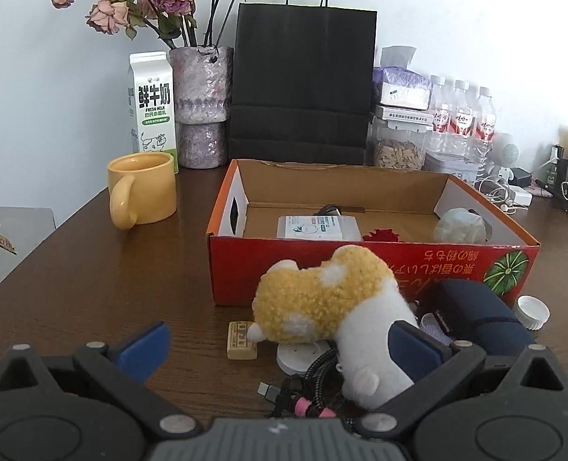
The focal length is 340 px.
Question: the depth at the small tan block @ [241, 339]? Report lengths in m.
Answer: ~0.248 m

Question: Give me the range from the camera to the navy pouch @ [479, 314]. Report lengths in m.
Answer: ~0.229 m

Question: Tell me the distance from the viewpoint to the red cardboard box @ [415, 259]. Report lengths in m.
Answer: ~0.280 m

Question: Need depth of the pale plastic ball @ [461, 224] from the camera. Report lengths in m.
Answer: ~0.363 m

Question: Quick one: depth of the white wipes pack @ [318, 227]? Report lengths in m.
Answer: ~0.349 m

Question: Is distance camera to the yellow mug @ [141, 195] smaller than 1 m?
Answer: yes

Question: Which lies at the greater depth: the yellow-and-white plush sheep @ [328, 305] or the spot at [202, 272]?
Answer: the spot at [202, 272]

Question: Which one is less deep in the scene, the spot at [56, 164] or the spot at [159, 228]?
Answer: the spot at [159, 228]

